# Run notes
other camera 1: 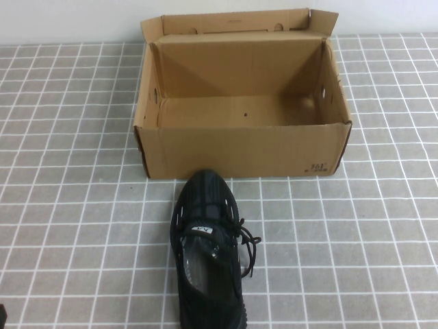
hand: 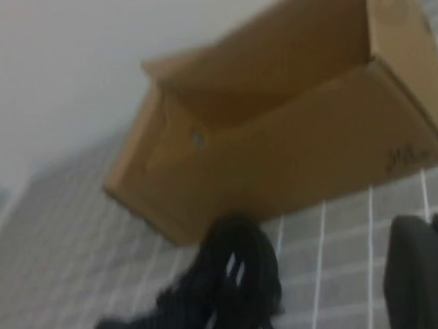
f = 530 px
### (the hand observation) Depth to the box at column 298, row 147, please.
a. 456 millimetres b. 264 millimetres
a

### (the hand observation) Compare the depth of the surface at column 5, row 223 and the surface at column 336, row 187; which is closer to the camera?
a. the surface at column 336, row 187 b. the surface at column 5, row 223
a

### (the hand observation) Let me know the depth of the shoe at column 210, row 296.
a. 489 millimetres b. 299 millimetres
a

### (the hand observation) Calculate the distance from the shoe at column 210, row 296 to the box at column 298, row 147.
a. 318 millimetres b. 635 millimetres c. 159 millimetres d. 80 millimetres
c

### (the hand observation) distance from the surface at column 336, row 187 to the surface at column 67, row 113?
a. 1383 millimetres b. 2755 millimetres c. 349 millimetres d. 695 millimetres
d

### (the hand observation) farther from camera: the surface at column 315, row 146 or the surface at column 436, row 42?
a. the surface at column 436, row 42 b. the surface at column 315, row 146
a

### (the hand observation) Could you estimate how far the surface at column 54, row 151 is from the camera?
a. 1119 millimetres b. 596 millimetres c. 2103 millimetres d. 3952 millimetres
a

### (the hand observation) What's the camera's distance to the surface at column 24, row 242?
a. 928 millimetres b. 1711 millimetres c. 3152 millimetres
a

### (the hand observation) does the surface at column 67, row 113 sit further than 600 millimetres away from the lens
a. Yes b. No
a

